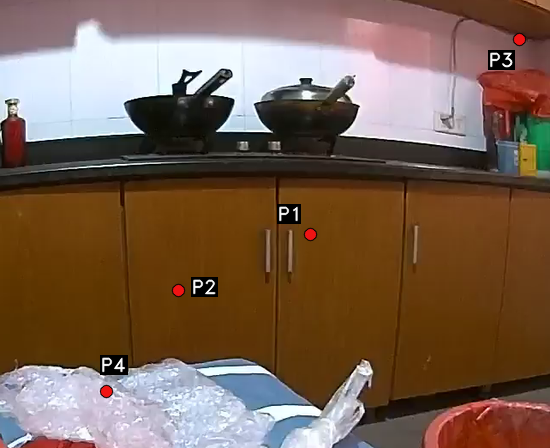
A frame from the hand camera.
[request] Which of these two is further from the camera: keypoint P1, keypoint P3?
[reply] keypoint P3
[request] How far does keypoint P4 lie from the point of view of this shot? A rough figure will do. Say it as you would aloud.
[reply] one foot
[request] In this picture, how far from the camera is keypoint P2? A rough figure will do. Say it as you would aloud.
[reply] four feet
